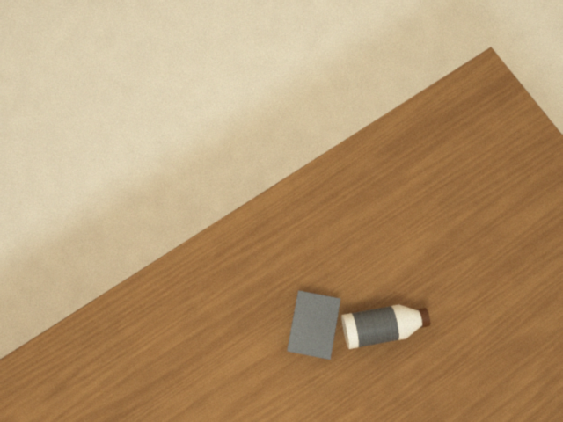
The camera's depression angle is 77°.
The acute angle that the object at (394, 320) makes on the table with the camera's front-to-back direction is 82°.
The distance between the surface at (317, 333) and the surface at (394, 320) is 0.13m.
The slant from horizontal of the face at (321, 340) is 0°.
